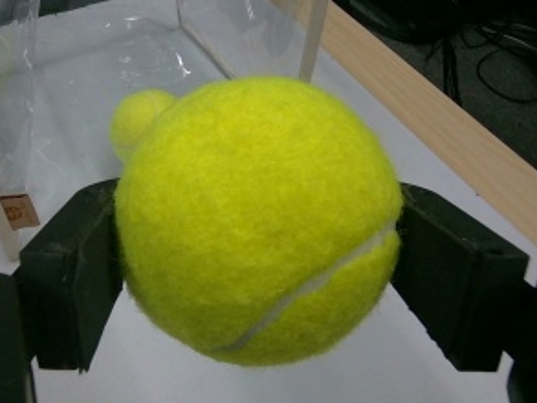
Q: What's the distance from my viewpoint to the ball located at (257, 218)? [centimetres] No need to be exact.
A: 7 cm
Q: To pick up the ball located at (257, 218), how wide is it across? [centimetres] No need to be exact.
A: 6 cm
